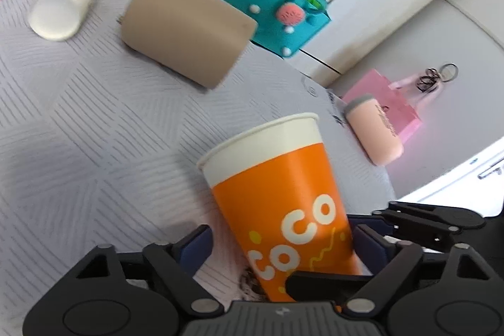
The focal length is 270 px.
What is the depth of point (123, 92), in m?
0.17
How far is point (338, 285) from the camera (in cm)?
11.6
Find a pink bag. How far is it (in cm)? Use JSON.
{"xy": [387, 103], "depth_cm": 88.4}
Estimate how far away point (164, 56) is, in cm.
18.5
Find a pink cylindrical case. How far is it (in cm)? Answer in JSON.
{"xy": [373, 133], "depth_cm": 39.3}
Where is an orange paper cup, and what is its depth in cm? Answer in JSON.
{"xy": [277, 202], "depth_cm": 12.8}
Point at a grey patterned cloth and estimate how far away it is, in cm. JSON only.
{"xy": [81, 133], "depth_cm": 13.1}
